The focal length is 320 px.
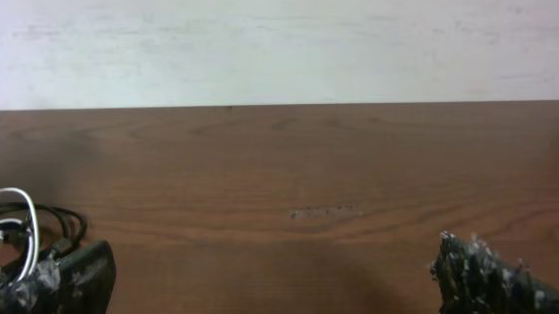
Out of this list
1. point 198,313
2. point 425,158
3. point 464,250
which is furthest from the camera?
point 425,158

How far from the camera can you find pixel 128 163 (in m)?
0.45

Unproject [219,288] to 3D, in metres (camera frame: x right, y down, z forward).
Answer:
(-0.053, 0.116, 0.279)

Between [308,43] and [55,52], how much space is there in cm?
45.2

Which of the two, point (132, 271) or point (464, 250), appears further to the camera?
point (132, 271)

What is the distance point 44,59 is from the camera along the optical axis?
56.2 centimetres

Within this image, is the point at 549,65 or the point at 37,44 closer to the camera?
the point at 37,44

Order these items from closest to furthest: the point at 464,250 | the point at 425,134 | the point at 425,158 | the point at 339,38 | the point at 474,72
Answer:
1. the point at 464,250
2. the point at 425,158
3. the point at 425,134
4. the point at 339,38
5. the point at 474,72

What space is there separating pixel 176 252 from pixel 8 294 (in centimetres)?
26.3

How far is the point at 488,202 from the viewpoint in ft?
1.23

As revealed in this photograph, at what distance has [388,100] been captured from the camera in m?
0.62

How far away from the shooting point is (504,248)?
0.32m

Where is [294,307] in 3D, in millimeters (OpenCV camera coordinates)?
(13, 124, 264)

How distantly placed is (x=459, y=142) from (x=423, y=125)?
66 mm

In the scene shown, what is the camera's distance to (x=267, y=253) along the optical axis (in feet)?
1.03

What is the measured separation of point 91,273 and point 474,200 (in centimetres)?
40.6

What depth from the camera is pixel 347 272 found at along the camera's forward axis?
293 mm

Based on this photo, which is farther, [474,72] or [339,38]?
[474,72]

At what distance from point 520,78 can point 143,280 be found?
0.70 meters

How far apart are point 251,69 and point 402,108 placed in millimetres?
289

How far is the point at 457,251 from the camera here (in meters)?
0.09

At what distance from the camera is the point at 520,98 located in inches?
24.57

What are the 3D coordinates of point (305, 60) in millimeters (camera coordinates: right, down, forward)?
(46, -172, 576)
